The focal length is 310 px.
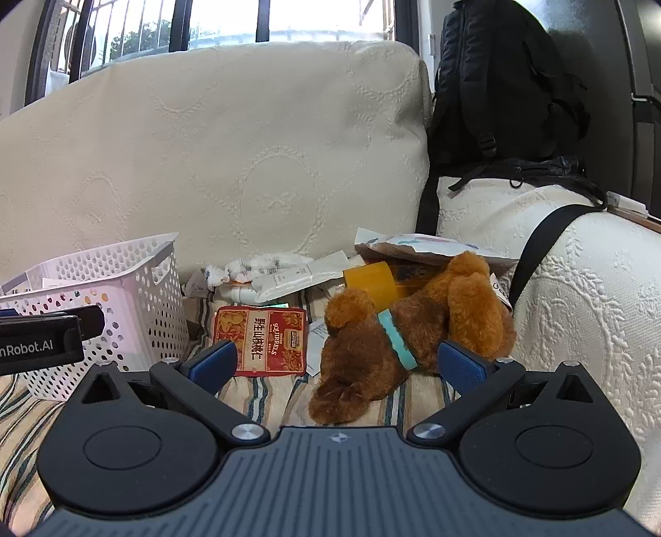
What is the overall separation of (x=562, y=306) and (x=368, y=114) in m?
0.416

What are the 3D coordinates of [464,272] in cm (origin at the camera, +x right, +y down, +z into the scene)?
(10.2, -0.5, 23.5)

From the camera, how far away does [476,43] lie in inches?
15.39

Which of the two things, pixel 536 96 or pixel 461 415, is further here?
pixel 536 96

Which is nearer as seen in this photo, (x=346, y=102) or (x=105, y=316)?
(x=105, y=316)

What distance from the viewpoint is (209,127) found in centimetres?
46.1

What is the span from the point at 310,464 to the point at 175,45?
1.307 m

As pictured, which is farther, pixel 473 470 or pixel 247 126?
pixel 247 126

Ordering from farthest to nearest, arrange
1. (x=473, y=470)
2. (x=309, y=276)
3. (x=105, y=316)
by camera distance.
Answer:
(x=309, y=276) → (x=105, y=316) → (x=473, y=470)

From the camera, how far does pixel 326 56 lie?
443 millimetres

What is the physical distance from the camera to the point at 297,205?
1.582ft

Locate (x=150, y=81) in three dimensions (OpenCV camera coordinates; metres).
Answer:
(-0.377, -0.393, 0.434)

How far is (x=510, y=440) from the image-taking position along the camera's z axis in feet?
0.163

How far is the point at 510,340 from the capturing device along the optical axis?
0.215m

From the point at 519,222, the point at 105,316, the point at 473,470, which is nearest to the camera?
the point at 473,470

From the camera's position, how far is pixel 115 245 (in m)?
0.357

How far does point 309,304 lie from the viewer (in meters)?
0.430

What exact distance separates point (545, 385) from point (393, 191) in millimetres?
449

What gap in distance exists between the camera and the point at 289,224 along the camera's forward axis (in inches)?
19.18

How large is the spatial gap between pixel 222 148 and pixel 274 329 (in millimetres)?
323

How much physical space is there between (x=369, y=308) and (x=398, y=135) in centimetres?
33.6

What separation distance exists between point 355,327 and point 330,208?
26.4 centimetres

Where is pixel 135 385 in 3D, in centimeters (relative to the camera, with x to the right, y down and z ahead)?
(-6.1, 3.2, 7.3)
